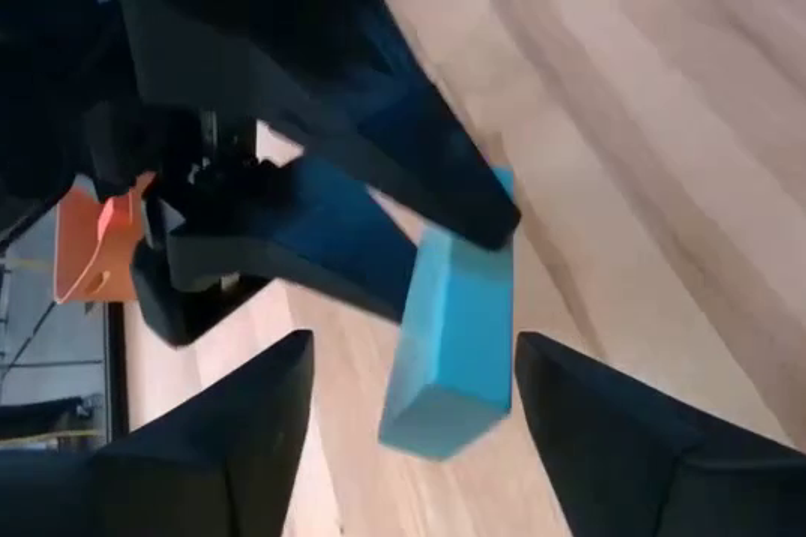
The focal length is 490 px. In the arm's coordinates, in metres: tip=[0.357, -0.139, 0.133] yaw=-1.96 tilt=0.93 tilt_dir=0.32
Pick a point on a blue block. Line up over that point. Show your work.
Blue block: at (451, 377)
Where the gripper would land: (612, 391)
Error right in the picture ≈ 0.026 m (as if seen from straight overhead; perspective puts the point's pixel left of the landing spot)
Error up in the picture ≈ -0.007 m (as if seen from straight overhead; perspective puts the point's pixel above the landing spot)
Picture right, in the arm's axes = (cos(yaw), sin(yaw)) = (cos(-1.96), sin(-1.96)) = (-0.379, -0.925)
Picture up, in the arm's axes = (-sin(yaw), cos(yaw)) = (0.925, -0.379)
Move = error right × picture right + error up × picture up = 0.026 × (-0.379, -0.925) + (-0.007) × (0.925, -0.379) = (-0.016, -0.021) m
Target = tip + move = (0.357, -0.139) + (-0.016, -0.021) = (0.341, -0.160) m
Distance to move = √((-0.016)² + (-0.021)²) = 0.026 m
Lined up before moving (within 0.02 m)? 0.026 ≥ 0.02, so no
